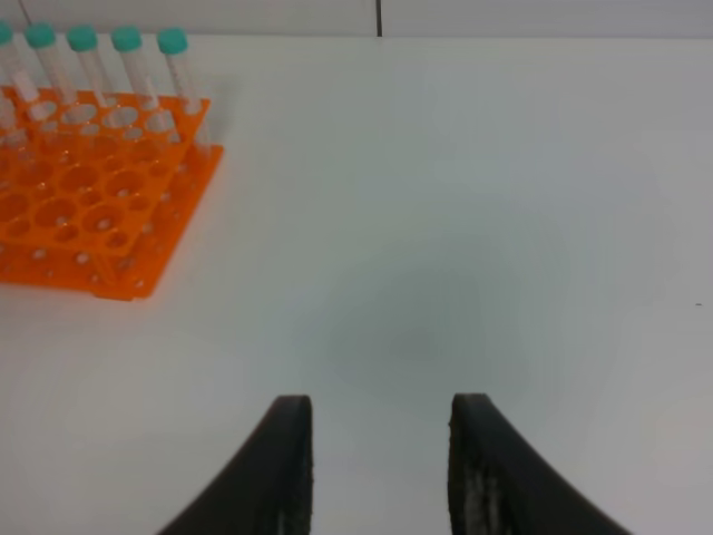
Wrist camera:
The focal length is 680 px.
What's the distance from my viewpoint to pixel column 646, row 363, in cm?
42.6 cm.
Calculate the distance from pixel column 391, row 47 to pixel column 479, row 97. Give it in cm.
11.5 cm.
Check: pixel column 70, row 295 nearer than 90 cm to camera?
Yep.
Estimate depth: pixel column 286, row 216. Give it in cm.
52.3 cm.
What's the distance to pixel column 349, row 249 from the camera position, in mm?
498 mm.
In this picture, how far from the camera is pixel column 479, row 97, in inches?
24.1 in.
